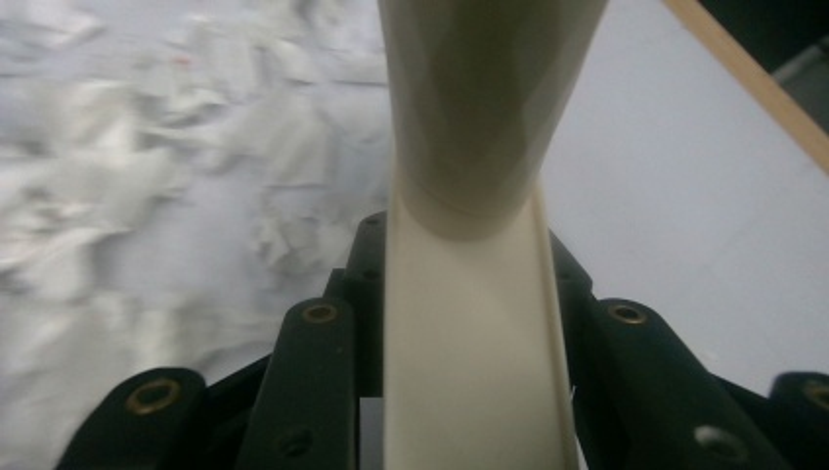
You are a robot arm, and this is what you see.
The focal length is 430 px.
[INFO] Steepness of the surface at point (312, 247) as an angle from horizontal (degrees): 0
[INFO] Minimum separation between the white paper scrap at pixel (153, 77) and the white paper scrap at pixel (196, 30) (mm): 9
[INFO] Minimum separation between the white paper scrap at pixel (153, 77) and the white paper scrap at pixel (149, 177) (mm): 20
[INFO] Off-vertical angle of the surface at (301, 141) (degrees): 89
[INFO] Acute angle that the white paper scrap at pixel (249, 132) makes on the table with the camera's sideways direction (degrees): 78
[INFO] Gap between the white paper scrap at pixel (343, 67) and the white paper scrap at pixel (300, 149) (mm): 17
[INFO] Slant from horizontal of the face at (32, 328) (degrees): 14
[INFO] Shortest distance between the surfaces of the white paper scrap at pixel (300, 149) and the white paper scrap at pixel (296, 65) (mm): 9
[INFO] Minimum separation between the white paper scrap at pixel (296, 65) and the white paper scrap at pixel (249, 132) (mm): 9
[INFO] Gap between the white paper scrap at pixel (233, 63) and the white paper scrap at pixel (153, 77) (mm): 13
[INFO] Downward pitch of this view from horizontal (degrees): 59
